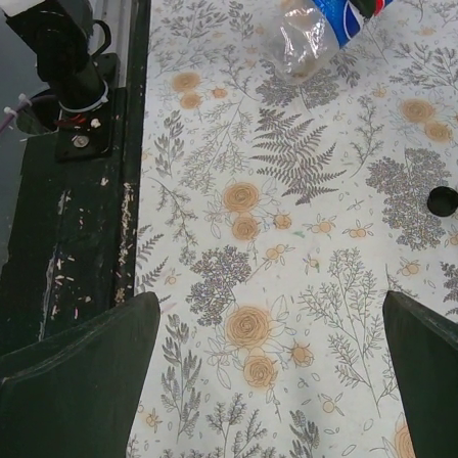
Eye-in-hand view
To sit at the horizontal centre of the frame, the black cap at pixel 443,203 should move left.
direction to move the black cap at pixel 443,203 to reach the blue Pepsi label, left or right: left
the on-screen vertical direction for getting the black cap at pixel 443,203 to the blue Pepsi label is up
